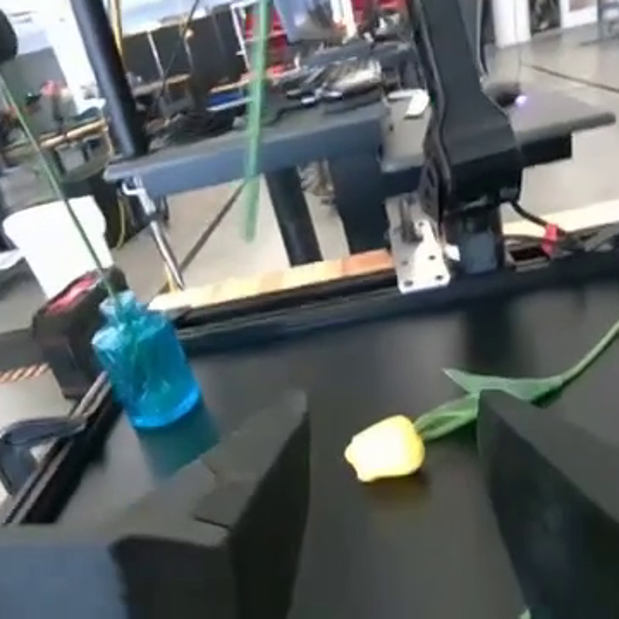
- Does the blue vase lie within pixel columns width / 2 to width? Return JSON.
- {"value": "no"}
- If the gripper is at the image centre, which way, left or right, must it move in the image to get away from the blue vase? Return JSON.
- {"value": "right"}
